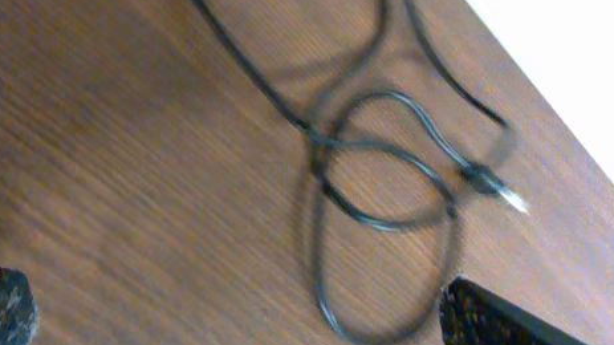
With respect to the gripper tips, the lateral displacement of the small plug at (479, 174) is 11 centimeters right.
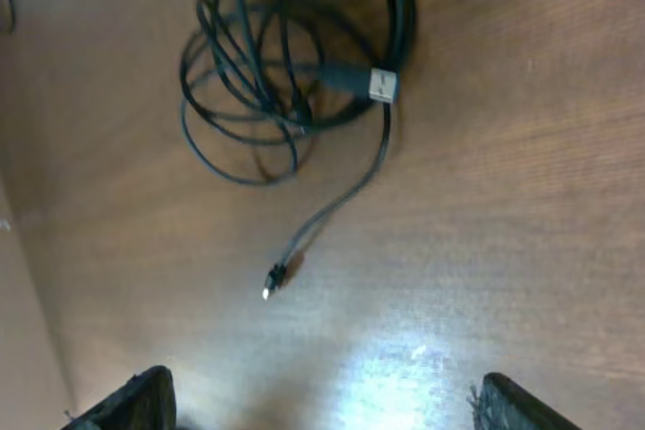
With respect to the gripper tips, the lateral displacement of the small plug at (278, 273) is 4 centimeters left.
